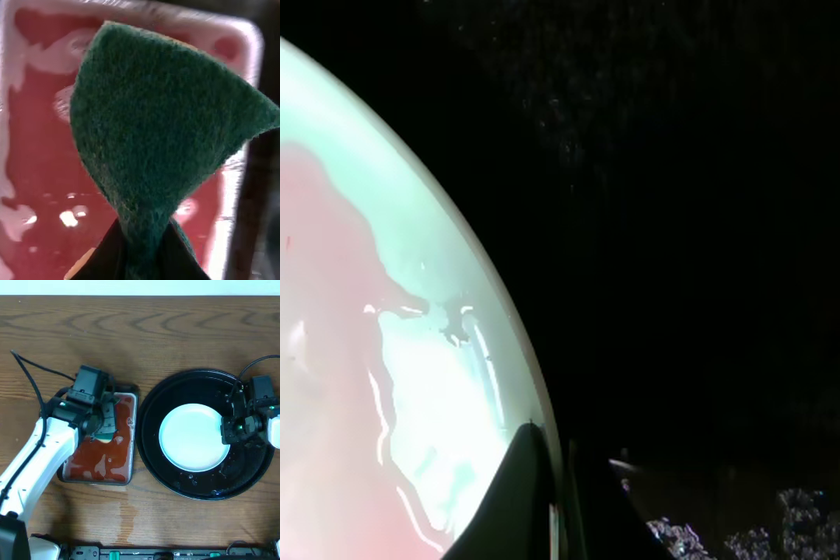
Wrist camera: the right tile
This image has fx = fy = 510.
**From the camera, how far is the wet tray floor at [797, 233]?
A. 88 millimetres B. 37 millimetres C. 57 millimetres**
A.

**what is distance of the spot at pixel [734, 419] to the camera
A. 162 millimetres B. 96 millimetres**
B.

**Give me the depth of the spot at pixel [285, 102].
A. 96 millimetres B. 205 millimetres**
A.

